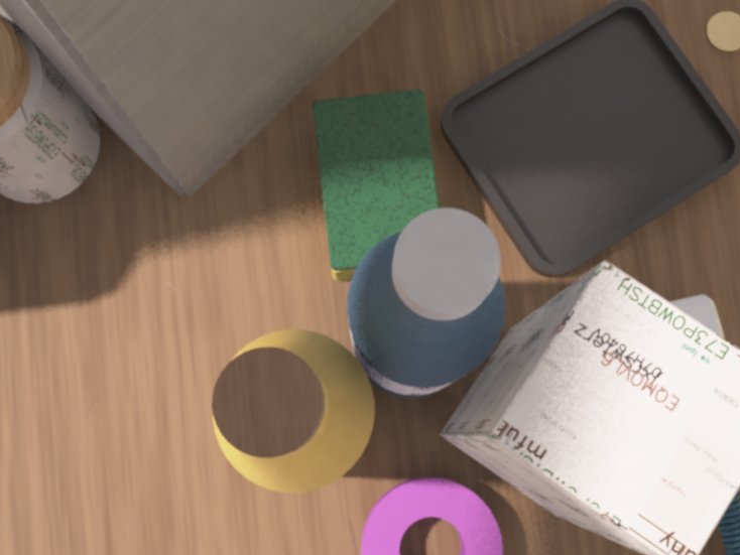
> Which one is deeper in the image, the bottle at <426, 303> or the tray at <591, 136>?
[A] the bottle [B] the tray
B
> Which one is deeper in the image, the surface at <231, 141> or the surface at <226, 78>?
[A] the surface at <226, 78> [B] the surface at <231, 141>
B
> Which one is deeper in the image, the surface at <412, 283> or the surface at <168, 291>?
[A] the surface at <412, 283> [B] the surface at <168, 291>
B
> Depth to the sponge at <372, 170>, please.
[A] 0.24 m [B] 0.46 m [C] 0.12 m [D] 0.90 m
B
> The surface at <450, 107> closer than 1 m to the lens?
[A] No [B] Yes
B
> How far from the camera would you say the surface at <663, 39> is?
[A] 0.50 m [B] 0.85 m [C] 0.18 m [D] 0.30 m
A
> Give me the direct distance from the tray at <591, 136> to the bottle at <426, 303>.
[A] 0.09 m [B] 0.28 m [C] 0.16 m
B
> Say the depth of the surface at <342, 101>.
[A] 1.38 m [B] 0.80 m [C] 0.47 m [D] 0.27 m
C
